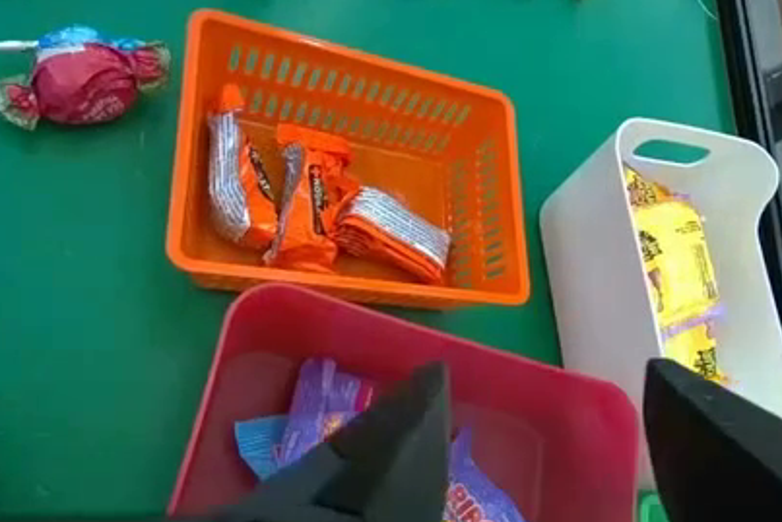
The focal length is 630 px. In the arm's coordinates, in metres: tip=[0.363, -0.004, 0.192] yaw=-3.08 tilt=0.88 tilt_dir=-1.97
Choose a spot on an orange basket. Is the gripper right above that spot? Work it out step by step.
Orange basket: pixel (429, 127)
Spot straight below the gripper: (293, 492)
Offset right in the picture ≈ 0.040 m
Offset up in the picture ≈ 0.182 m
Picture right, in the arm's axes = (cos(yaw), sin(yaw)) = (cos(-3.08), sin(-3.08)) = (-0.998, -0.062)
Picture up, in the arm's axes = (-sin(yaw), cos(yaw)) = (0.062, -0.998)
Move = offset right * picture right + offset up * picture up = 0.040 * (-0.998, -0.062) + 0.182 * (0.062, -0.998) = (-0.029, -0.184) m
Target = tip + move = (0.363, -0.004) + (-0.029, -0.184) = (0.334, -0.188) m
Length of the move = sqrt((-0.029)^2 + (-0.184)^2) = 0.186 m
Lined up (within 0.02 m)? 0.186 >= 0.02, so no
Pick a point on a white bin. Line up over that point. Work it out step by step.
White bin: pixel (600, 293)
Spot straight below the gripper: (293, 492)
Offset right in the picture ≈ 0.136 m
Offset up in the picture ≈ 0.102 m
Picture right, in the arm's axes = (cos(yaw), sin(yaw)) = (cos(-3.08), sin(-3.08)) = (-0.998, -0.062)
Picture up, in the arm's axes = (-sin(yaw), cos(yaw)) = (0.062, -0.998)
Move = offset right * picture right + offset up * picture up = 0.136 * (-0.998, -0.062) + 0.102 * (0.062, -0.998) = (-0.129, -0.110) m
Target = tip + move = (0.363, -0.004) + (-0.129, -0.110) = (0.234, -0.114) m
Length of the move = sqrt((-0.129)^2 + (-0.110)^2) = 0.170 m
Lined up before moving (within 0.02 m)? 0.170 >= 0.02, so no
